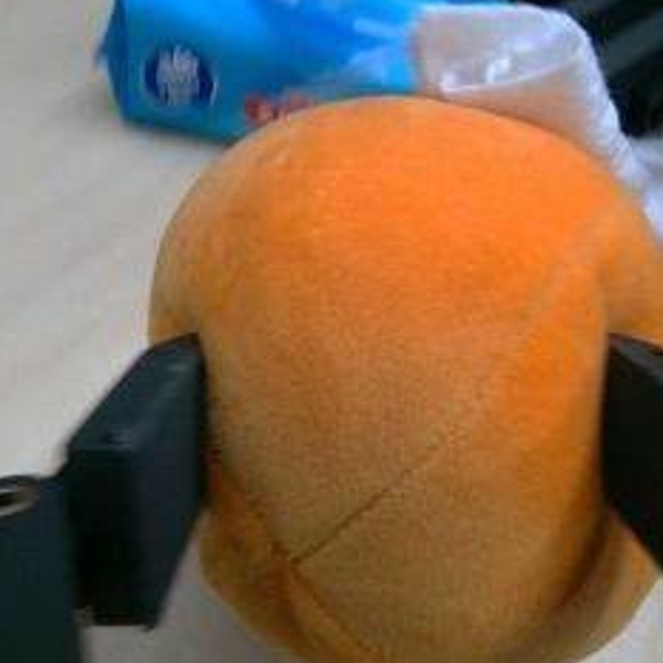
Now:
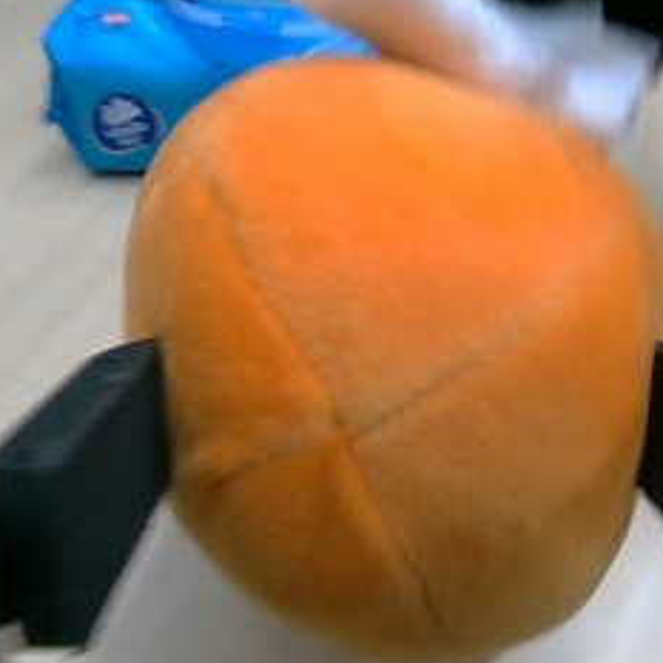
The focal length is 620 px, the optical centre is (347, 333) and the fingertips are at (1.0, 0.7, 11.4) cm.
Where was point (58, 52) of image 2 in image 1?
out of view
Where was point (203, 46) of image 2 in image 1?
[278, 21]
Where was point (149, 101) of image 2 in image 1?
[210, 58]
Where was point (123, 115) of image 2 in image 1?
[179, 64]
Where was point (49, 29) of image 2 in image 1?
out of view
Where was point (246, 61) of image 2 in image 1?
[319, 45]
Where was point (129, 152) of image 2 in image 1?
[177, 103]
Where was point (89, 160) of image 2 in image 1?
[131, 108]
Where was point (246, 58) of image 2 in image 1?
[319, 42]
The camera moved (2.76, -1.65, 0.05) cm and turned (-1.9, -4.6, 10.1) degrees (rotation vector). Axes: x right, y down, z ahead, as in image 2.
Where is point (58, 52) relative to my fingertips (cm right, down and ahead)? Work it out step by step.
Same point in image 1: out of view, so can't triangulate
Depth by eye ≈ 27.1 cm
Right of the camera ≈ -12.8 cm
Down from the camera ≈ -12.4 cm
Offset = (right, down, depth) - fingertips = (-12.8, -12.4, 27.1) - (1.0, 0.7, 11.4) = (-13.8, -13.1, 15.7) cm
Between the fingers? no
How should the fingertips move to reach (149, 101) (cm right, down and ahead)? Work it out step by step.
Same point in image 1: (210, 58)
Lens distortion: small
Corrected for the turn = (210, 58) rotated by (1.9, 4.6, -10.1) degrees = (212, 62)
Shift in x = 212 - 149 = 63 px
Pixels from centre = 212 - 347 = -135 px
Depth = (focal length × move right - pixels from centre × move ahead) / shift = (620 × 2.76 - (-135) × 0.05) / 63 = (1711.2 - (-6.75)) / 63 = 1717.95 / 63 = 27.3 cm
Right of the camera = (x - centre x) × depth / focal length = (149 - 347) × 27.3 / 620 = -8.7 cm
Down from the camera = (y - centre y) × depth / focal length = (101 - 333) × 27.3 / 620 = -10.2 cm
Offset = (right, down, depth) - fingertips = (-8.7, -10.2, 27.3) - (1.0, 0.7, 11.4) = (-9.7, -10.9, 15.9) cm
Between the fingers? no
